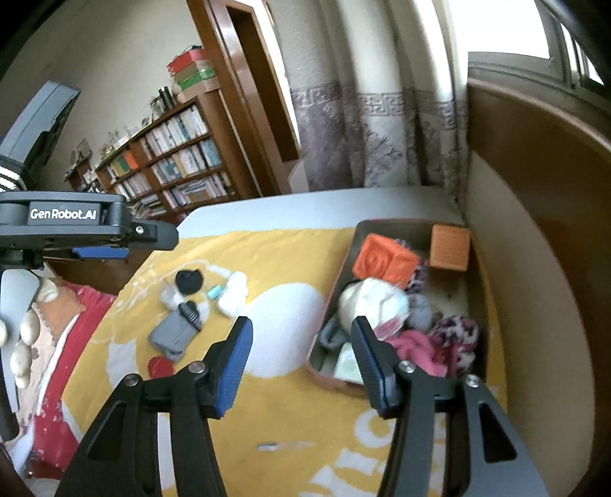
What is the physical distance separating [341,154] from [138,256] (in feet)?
7.943

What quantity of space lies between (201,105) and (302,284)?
4.320 ft

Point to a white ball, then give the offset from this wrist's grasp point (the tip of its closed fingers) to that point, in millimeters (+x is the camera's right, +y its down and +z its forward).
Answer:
(372, 300), offset (65, 0, 76)

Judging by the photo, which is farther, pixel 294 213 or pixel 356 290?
pixel 294 213

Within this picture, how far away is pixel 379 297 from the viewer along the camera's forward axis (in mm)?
206

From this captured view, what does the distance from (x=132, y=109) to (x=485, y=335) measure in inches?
91.83

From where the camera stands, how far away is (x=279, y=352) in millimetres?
280

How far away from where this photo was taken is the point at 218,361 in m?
0.081

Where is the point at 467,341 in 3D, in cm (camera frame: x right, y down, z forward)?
(16.1, 7.8, 17.5)

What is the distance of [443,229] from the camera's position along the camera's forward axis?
0.259 meters

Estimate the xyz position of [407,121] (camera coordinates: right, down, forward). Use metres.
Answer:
(0.212, -0.276, 0.371)

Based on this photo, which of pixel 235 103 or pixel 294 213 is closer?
pixel 294 213

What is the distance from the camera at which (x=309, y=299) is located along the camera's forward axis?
1.095 ft

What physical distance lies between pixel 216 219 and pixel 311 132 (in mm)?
352

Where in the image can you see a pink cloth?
(416,350)

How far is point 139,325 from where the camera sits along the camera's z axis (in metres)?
0.377

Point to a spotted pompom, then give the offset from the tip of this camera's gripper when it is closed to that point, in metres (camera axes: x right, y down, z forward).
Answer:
[456,331], offset (0.150, 0.032, 0.054)

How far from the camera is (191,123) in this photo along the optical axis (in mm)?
1214

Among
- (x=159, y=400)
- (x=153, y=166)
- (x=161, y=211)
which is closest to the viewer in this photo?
(x=159, y=400)

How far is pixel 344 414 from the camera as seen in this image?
7.95 inches
